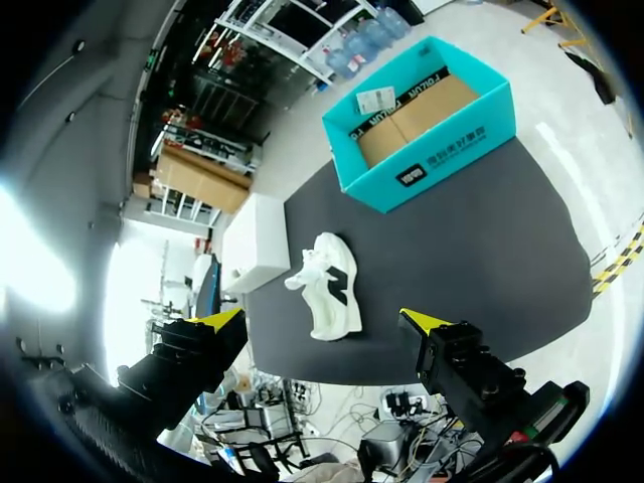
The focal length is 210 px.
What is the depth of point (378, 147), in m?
0.56
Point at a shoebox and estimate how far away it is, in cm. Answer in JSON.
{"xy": [435, 110], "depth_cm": 43.4}
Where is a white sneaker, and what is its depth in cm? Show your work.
Position in the image: (327, 274)
Edges: (308, 249), (350, 332)
Apparent span = √((350 - 308)² + (332 - 249)²) = 93 px
Physical span ≈ 24.2 cm
Distance from the camera = focal length × physical span / apparent span = 210 × 24.2 / 93 = 54.6 cm
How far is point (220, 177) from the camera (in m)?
3.18
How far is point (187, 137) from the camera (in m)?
2.63
